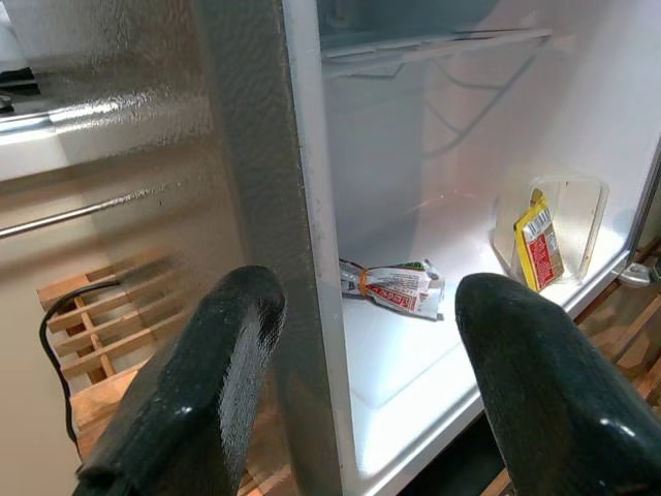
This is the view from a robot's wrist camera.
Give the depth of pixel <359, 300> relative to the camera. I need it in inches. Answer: 13.8
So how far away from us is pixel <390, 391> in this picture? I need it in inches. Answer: 10.7
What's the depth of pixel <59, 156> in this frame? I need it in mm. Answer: 441
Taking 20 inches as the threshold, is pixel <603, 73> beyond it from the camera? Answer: no
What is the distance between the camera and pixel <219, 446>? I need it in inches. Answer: 2.4
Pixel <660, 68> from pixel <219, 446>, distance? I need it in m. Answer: 0.439
